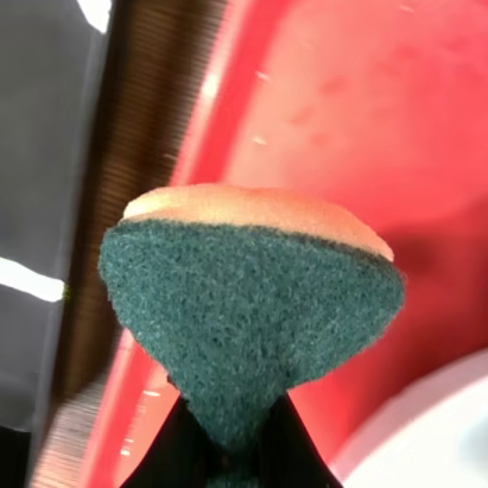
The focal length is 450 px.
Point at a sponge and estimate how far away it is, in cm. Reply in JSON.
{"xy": [253, 278], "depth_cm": 7.3}
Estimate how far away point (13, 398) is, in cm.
20.3
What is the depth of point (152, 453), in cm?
6.6
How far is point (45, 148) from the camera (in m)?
0.161
